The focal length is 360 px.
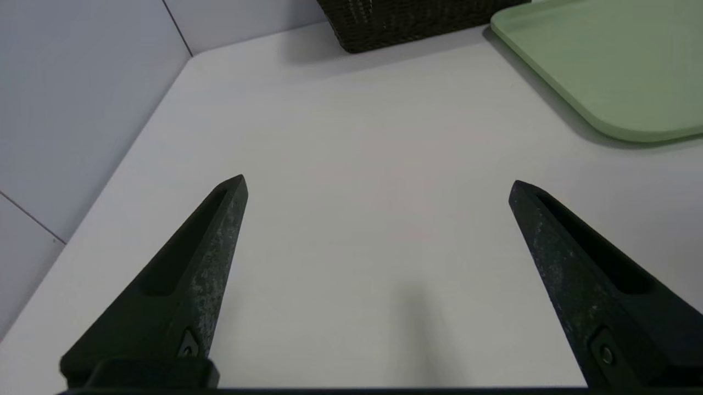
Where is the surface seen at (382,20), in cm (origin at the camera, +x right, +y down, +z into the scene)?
(3.7, -20.8, 40.6)

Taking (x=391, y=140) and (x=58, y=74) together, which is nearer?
(x=391, y=140)

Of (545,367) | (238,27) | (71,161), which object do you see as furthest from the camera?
(238,27)

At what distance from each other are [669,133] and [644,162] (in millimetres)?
29

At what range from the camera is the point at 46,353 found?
8.62 inches

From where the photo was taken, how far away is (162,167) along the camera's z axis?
0.350 metres

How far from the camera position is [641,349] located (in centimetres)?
6.6

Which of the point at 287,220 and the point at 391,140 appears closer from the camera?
the point at 287,220

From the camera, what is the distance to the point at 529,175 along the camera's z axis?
238 mm

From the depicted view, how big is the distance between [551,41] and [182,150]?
0.394 meters

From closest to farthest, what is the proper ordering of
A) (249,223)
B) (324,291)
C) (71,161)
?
(324,291) → (249,223) → (71,161)

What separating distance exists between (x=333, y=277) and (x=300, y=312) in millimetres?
28

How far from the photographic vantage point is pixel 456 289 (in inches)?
7.53

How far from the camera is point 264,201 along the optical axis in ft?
0.915

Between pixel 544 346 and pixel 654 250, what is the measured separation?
0.273 feet

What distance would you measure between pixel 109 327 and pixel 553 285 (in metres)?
0.106

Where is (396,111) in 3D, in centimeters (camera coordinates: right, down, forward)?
(4.3, -8.3, 33.0)

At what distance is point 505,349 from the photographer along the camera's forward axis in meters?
0.165

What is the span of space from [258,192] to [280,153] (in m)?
0.051

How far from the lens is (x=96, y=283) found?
0.253 meters

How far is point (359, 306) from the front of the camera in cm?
19.6

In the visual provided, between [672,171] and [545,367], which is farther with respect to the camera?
[672,171]

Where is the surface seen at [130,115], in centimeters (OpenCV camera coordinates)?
(-26.0, -10.0, 41.4)
